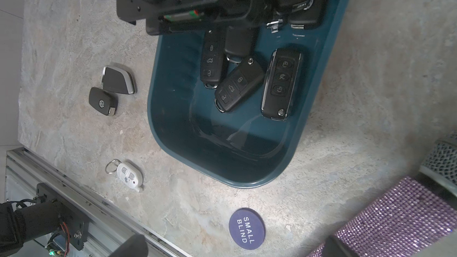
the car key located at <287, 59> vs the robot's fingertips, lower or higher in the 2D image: higher
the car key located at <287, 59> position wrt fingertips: 5.3 cm right, 6.9 cm up and 13.8 cm forward
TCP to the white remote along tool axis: 18.9 cm
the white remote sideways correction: 18.1 cm left
